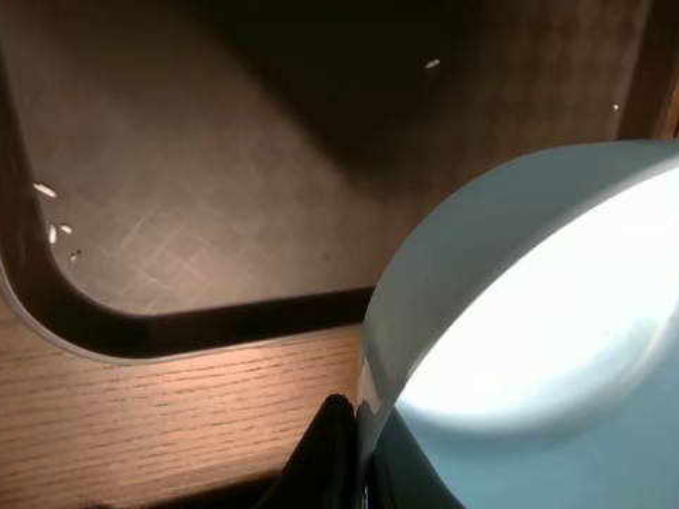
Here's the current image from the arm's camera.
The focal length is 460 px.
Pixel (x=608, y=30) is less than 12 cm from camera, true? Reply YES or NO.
NO
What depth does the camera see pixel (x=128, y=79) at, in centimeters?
15.8
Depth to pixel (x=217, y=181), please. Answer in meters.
0.182
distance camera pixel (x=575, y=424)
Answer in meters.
0.136
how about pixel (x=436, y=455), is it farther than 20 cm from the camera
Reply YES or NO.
NO
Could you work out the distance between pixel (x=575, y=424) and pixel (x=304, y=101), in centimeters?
14.7
